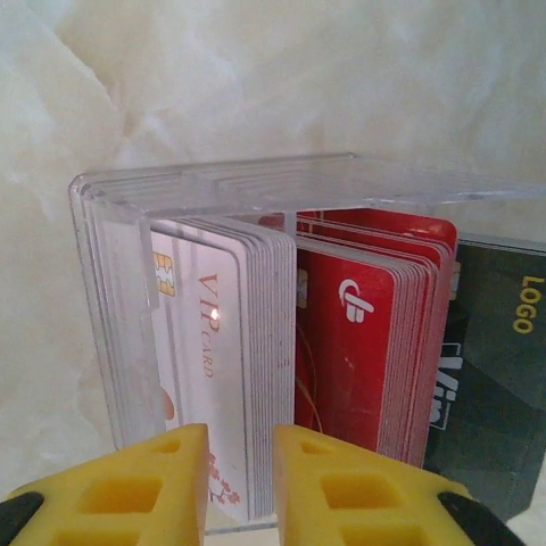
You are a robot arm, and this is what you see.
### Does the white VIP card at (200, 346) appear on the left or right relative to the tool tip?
left

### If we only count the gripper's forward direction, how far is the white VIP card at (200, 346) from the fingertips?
1.1 in

